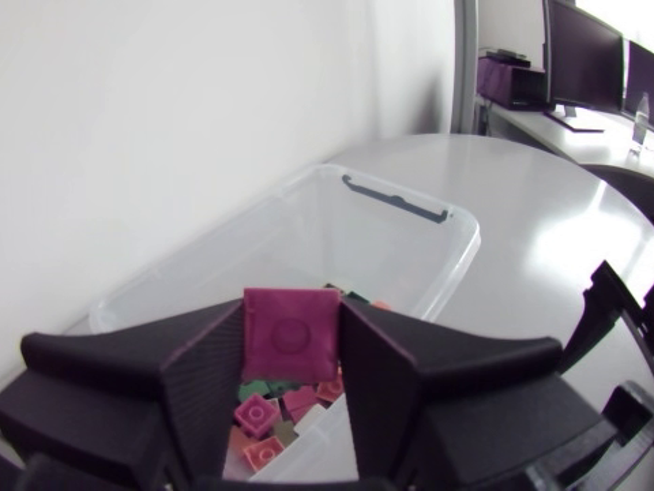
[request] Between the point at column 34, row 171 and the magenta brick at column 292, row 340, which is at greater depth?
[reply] The point at column 34, row 171.
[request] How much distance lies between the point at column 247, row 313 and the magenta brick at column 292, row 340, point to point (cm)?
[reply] 1.7 cm.
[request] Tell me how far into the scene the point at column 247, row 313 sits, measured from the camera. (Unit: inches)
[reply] 3.7 in.
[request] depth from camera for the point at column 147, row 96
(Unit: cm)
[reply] 35.7 cm.
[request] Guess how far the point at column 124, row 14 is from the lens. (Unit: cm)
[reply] 26.4 cm.
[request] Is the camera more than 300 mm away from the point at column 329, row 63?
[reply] Yes.
